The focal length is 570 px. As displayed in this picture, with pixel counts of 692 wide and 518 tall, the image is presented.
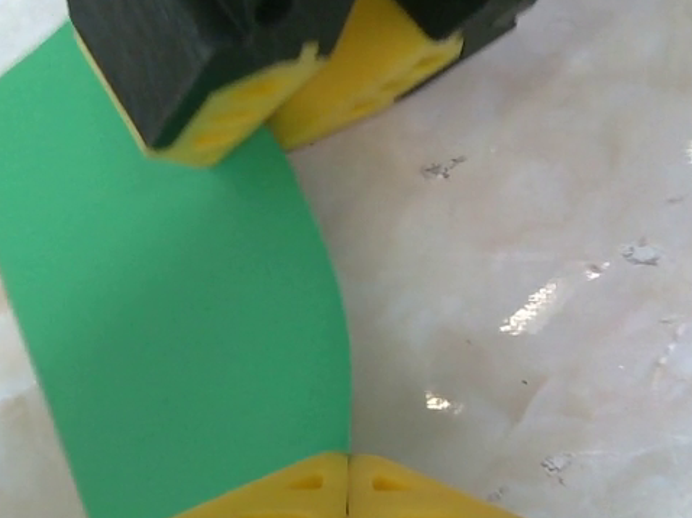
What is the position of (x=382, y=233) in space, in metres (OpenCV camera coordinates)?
(0.010, -0.007, 0.157)

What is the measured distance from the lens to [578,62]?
15.2 centimetres

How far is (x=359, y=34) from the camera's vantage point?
0.129m

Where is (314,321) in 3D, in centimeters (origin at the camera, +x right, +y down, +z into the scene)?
(-0.8, 1.6, 14.5)

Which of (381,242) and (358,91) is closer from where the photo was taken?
(358,91)

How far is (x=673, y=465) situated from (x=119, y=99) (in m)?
0.142

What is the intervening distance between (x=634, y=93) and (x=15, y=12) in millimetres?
206

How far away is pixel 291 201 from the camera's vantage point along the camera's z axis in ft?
0.490

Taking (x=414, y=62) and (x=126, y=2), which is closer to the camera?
(x=126, y=2)

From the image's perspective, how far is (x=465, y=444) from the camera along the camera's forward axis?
14.1 centimetres

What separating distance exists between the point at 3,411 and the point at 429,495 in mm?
156

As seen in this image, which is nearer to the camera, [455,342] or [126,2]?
[126,2]

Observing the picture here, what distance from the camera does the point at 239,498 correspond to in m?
0.073

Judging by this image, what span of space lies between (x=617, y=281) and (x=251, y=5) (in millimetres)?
109

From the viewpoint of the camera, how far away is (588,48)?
6.00 inches

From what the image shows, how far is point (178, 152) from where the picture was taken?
0.112 metres

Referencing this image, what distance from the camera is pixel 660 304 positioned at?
13.6cm
